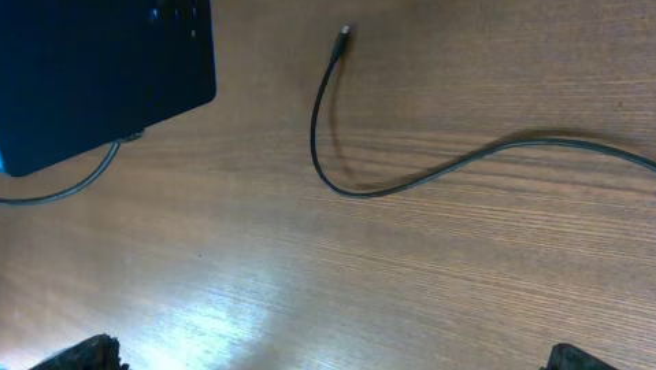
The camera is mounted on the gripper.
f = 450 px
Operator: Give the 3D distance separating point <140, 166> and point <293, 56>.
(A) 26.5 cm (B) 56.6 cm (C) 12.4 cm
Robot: A
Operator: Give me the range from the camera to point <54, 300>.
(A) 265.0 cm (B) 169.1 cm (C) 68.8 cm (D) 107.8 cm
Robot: C
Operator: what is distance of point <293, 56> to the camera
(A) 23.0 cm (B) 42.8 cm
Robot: B
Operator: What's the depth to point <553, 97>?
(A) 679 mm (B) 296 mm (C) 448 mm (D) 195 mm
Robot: B
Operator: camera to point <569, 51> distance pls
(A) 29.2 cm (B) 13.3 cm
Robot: A
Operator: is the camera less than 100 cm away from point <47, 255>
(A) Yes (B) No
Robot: A
